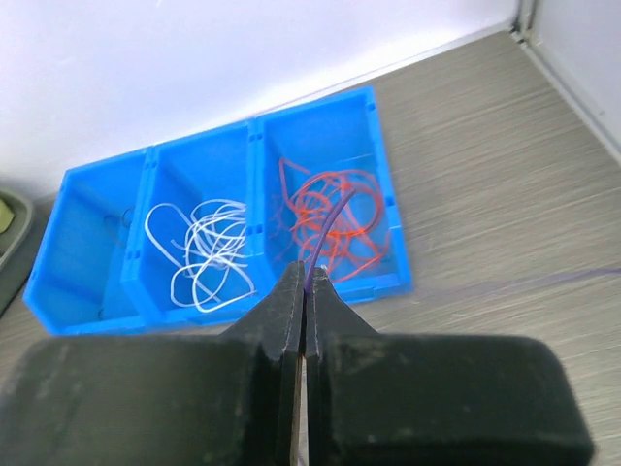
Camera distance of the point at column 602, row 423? 13.3 in
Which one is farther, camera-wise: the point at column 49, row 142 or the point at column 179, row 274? The point at column 49, row 142
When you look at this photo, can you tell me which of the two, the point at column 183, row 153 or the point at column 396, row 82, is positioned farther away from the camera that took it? The point at column 396, row 82
